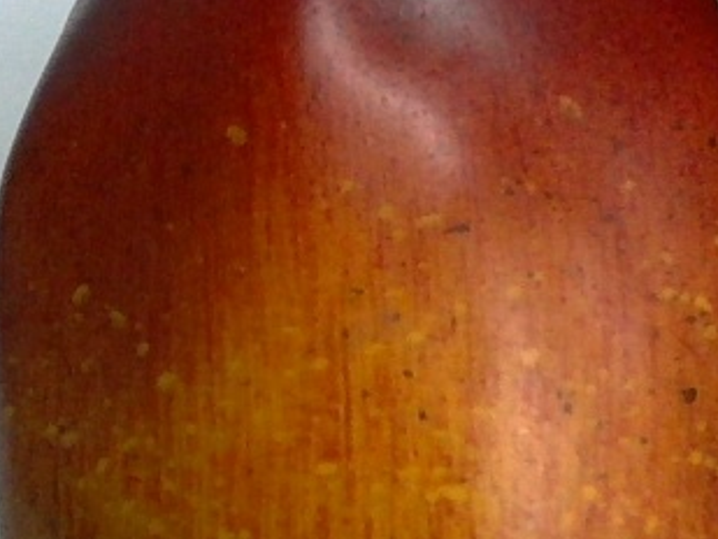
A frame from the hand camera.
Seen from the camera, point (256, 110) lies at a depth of 0.060m.
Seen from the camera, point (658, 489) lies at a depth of 0.065m.
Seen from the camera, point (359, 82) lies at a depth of 0.061m.
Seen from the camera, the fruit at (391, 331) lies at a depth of 0.058m.
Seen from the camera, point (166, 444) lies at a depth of 0.057m.
